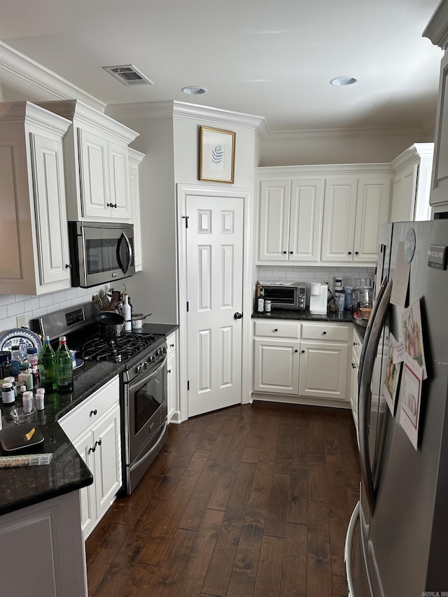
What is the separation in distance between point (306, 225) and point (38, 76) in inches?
103

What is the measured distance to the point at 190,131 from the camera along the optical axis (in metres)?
3.48

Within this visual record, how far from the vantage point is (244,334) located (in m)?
4.07

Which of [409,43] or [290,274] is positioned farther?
[290,274]

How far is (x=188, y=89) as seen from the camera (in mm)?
3027

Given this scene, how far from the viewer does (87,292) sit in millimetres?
3348

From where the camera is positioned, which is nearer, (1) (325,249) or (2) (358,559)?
(2) (358,559)

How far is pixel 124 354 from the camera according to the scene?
2.76 metres

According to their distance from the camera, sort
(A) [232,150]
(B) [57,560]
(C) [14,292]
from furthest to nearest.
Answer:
(A) [232,150]
(C) [14,292]
(B) [57,560]

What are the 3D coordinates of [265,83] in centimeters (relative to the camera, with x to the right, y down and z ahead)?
(29, -151, 288)

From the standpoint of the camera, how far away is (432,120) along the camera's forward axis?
3.65m

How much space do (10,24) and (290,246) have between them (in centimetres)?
290

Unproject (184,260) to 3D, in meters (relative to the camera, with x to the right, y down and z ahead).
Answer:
(-0.35, -0.34, 3.61)

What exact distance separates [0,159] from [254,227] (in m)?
2.48

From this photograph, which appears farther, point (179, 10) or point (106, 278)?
point (106, 278)

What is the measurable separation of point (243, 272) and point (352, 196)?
1306 mm

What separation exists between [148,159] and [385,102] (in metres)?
1.99

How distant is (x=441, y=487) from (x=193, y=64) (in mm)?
2596

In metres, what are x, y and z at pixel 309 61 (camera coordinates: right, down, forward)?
(0.52, -1.44, 2.49)

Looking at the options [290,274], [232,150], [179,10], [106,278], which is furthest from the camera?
[290,274]

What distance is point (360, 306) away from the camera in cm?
424

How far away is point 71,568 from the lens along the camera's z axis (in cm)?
145

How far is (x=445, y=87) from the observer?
1.34 meters
